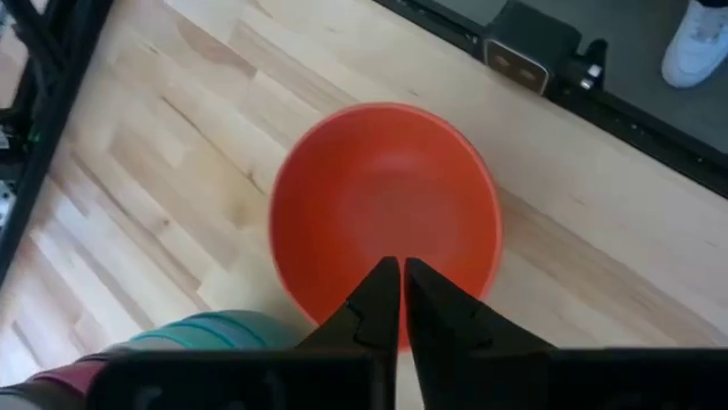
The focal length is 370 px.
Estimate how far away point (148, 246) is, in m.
0.397
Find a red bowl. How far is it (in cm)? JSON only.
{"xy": [385, 189], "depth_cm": 28.1}
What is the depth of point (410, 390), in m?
0.290
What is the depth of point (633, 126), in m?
0.233
